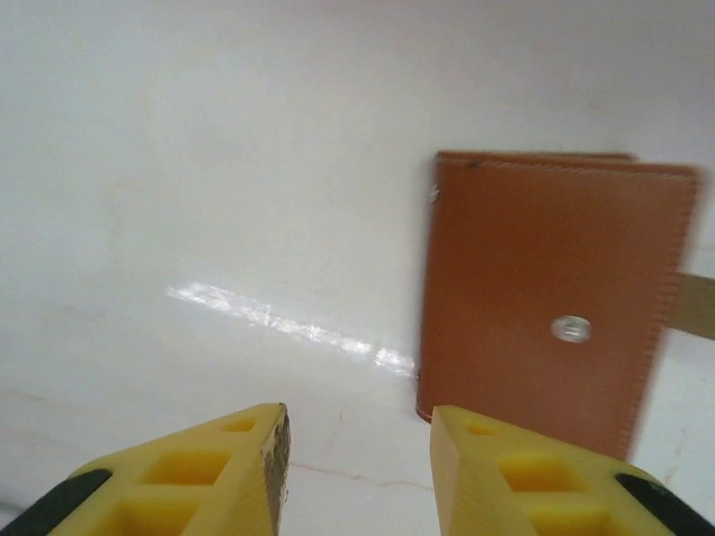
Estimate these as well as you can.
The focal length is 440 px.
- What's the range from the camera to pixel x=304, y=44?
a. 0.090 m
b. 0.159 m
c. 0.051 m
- b
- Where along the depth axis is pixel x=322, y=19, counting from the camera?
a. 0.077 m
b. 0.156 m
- b
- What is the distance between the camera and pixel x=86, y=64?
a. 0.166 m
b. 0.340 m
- a
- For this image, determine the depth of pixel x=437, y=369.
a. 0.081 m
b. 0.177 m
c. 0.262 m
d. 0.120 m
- b
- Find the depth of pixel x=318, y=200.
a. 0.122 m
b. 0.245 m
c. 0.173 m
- c
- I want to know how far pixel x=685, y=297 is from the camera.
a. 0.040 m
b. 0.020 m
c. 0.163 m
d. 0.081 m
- c
